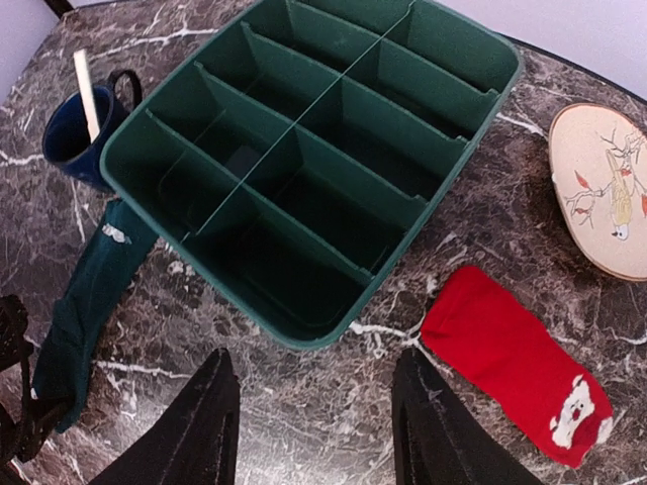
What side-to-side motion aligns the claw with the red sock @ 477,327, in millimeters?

Right 129 mm

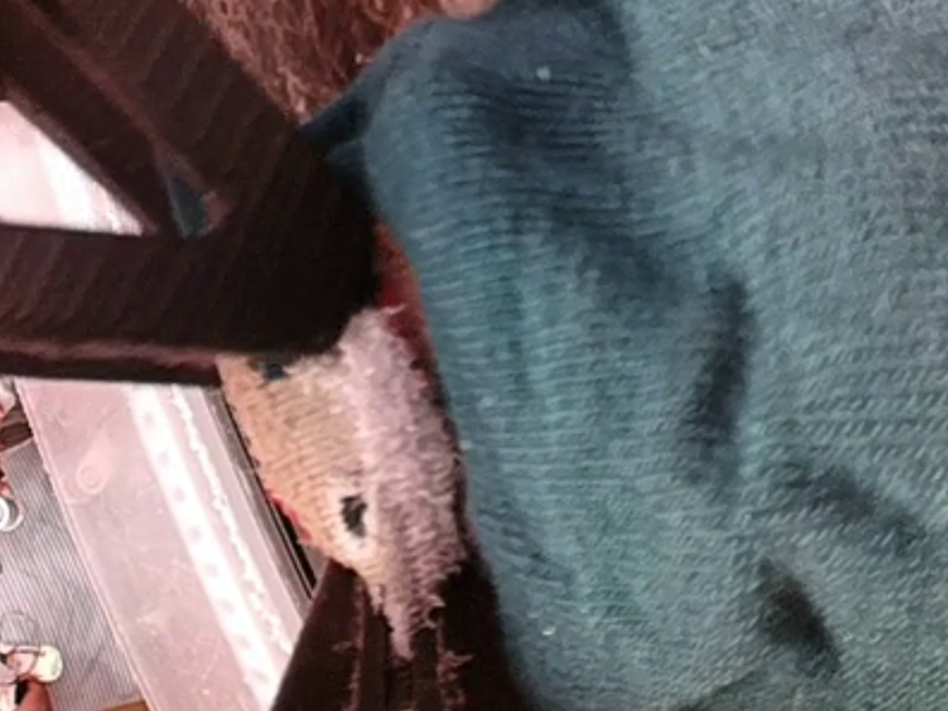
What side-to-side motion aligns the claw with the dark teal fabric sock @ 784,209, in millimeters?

Right 24 mm

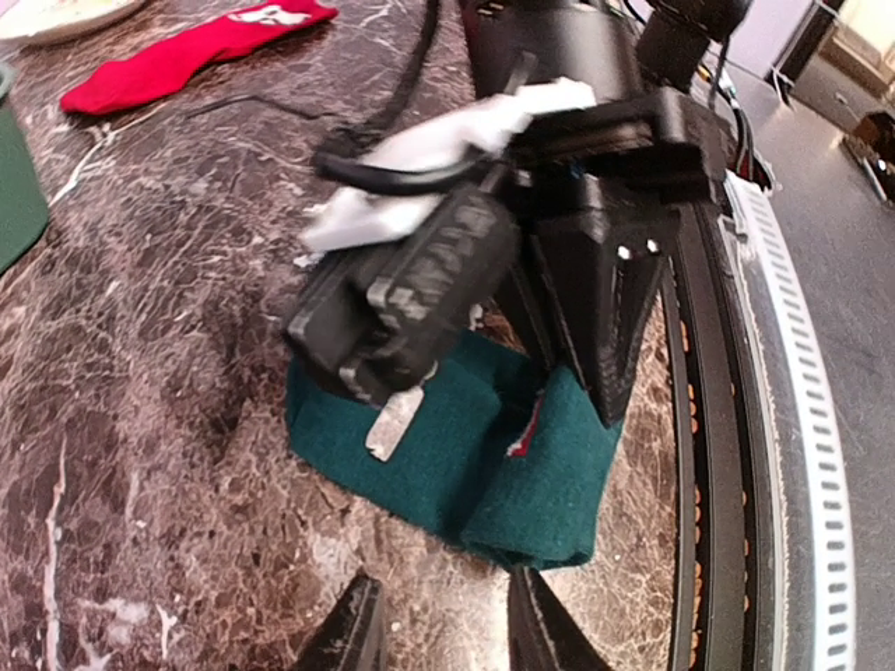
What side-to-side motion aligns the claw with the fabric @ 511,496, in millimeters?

Right 20 mm

